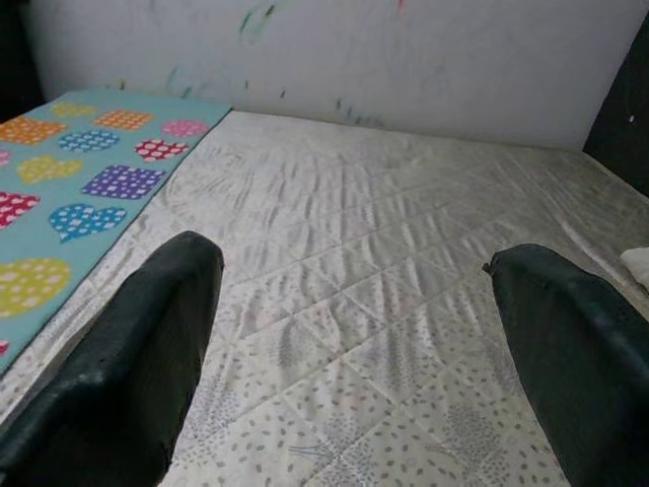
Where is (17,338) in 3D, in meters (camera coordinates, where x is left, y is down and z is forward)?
(0.386, 0.124, 0.515)

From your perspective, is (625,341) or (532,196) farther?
(532,196)

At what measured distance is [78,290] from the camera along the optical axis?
1.963ft

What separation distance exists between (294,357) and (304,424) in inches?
3.75

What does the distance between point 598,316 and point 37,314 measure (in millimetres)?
656

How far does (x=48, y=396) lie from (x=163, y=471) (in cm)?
3.0

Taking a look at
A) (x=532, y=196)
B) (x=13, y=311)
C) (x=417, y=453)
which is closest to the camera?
(x=417, y=453)

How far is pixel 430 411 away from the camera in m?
0.490

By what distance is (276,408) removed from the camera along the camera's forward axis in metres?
0.472

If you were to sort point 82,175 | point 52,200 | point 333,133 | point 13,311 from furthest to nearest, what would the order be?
point 333,133
point 82,175
point 52,200
point 13,311

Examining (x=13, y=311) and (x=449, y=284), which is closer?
(x=13, y=311)

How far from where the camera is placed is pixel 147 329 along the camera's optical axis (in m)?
0.062

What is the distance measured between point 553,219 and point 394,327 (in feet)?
1.942

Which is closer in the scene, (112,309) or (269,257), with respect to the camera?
(112,309)

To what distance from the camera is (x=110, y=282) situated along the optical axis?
2.032 ft

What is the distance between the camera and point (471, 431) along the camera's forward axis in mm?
474

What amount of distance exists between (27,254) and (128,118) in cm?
64.0

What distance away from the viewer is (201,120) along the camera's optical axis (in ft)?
4.042

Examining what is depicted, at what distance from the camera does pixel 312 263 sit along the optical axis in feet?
2.335

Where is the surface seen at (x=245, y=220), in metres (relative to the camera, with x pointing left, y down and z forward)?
(0.155, -0.036, 0.801)

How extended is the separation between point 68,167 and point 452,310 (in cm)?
85.0

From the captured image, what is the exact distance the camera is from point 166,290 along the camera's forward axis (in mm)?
70

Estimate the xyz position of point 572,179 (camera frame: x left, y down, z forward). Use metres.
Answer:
(-0.716, -0.174, 1.192)
